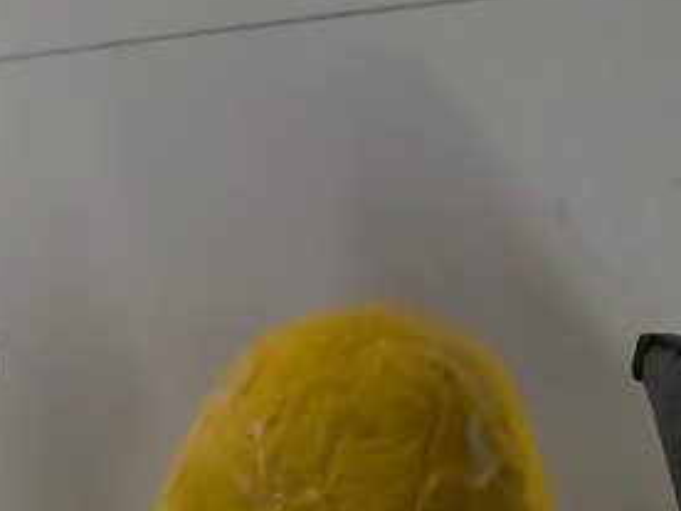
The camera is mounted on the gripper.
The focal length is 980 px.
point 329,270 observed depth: 17.9 cm.
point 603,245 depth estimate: 18.8 cm.
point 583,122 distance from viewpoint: 20.6 cm.
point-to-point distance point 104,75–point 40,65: 1.5 cm.
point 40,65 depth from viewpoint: 20.8 cm.
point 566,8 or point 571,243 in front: Point 571,243.
